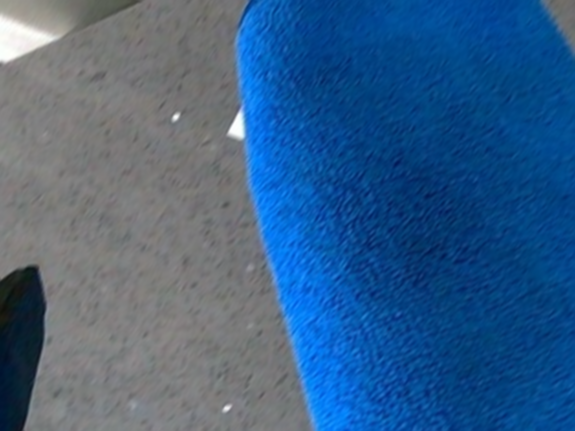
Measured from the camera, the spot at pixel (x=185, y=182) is 0.423 m away.
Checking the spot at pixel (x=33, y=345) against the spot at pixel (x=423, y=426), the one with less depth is the spot at pixel (x=33, y=345).
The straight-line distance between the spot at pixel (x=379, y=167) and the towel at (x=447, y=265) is 0.032 m.
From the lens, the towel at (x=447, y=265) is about 0.195 m away.
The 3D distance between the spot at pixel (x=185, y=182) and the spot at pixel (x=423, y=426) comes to 0.266 m.
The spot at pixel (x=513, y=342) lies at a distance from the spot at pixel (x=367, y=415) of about 0.041 m.
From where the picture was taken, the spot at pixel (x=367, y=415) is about 0.187 m away.
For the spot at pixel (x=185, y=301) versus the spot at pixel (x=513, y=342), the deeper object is the spot at pixel (x=185, y=301).
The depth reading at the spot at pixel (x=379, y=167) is 0.203 m.
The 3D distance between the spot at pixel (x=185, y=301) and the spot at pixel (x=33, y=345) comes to 0.308 m.
